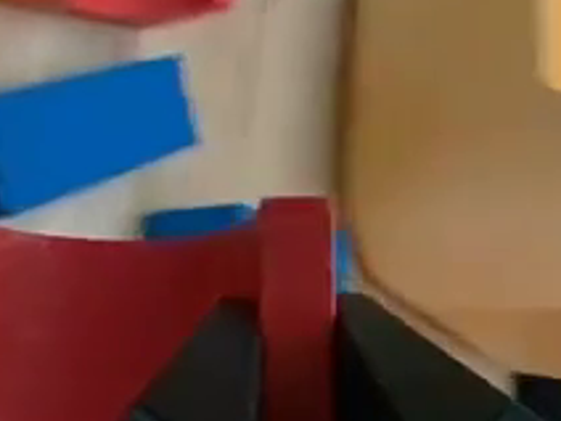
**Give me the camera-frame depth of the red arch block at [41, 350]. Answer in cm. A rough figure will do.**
around 11cm

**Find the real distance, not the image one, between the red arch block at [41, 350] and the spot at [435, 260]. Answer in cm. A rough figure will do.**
around 23cm

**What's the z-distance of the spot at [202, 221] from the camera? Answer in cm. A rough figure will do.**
around 21cm

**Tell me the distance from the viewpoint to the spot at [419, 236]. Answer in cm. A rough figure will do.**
around 31cm

